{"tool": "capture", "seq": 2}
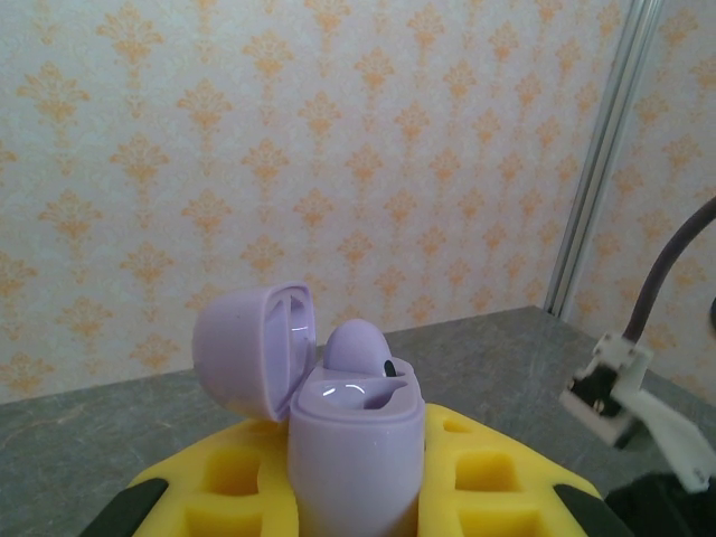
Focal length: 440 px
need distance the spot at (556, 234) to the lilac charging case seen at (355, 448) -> Roughly 91.3 cm in a straight line.
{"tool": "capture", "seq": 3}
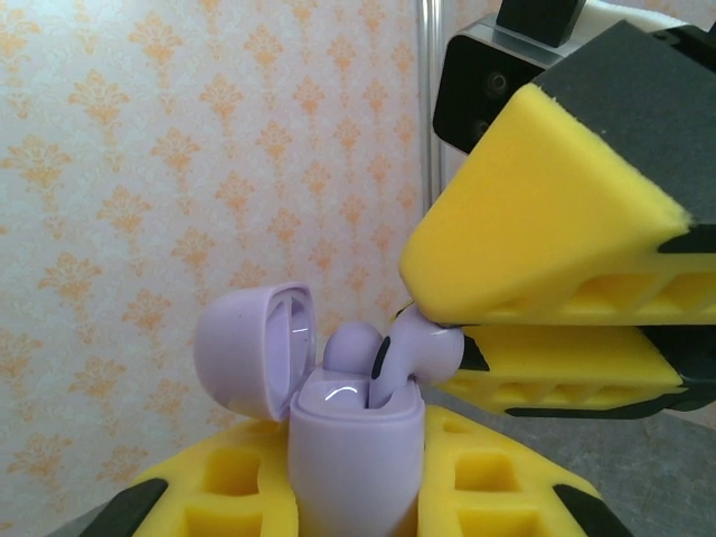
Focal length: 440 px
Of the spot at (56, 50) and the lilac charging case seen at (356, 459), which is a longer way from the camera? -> It's the spot at (56, 50).
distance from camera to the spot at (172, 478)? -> Estimated at 6.1 cm.
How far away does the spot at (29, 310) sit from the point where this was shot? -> The spot at (29, 310) sits about 45.6 cm away.
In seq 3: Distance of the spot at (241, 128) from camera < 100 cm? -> Yep.
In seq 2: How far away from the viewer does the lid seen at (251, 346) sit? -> Looks like 6.0 cm.
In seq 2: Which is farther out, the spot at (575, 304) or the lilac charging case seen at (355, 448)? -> The spot at (575, 304) is the farther one.
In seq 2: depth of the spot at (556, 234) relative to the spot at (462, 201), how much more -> by 14.3 cm
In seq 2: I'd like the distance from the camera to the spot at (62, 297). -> I'd estimate 50.3 cm.
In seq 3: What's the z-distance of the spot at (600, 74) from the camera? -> Its depth is about 7.2 cm.
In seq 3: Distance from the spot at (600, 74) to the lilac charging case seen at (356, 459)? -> approx 7.1 cm
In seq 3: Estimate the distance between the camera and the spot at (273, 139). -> Close to 62.2 cm.
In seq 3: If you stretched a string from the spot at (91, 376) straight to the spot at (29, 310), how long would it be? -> Just about 10.2 cm.
